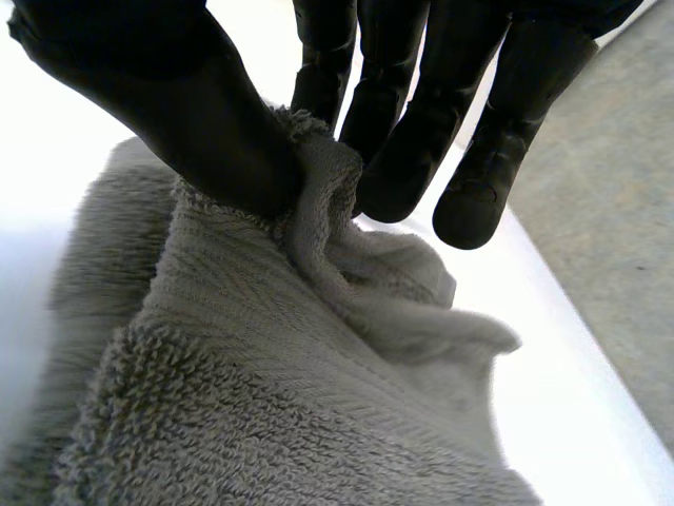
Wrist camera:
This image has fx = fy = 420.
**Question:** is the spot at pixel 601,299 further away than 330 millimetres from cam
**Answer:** yep

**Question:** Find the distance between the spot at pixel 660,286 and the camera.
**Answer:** approximately 541 millimetres

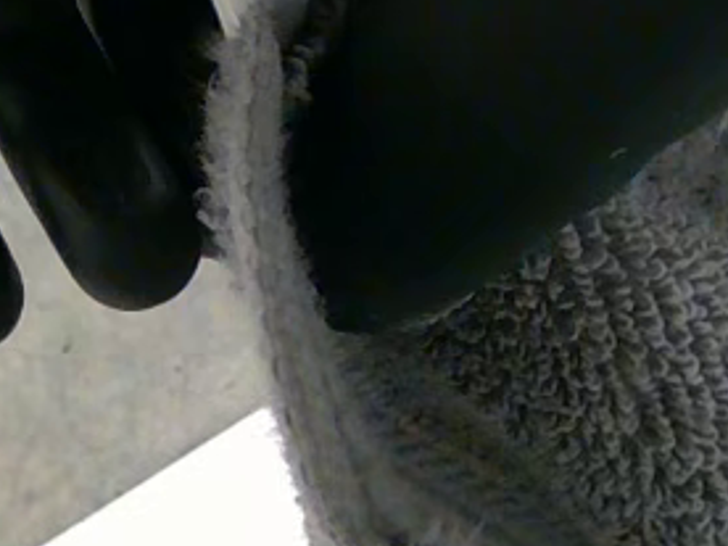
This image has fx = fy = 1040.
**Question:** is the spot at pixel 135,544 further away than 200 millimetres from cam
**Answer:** yep

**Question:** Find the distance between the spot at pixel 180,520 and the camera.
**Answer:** approximately 563 millimetres

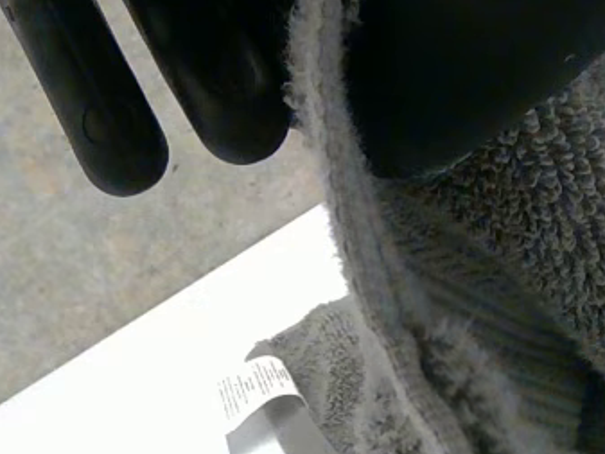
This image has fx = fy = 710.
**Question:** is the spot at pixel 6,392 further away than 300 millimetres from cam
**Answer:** yep

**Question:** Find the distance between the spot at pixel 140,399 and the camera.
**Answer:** approximately 497 millimetres

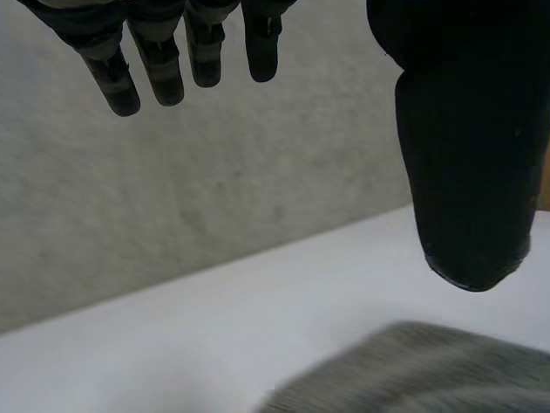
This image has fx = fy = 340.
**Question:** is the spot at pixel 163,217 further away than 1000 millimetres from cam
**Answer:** nope

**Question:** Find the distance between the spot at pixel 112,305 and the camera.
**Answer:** approximately 563 millimetres

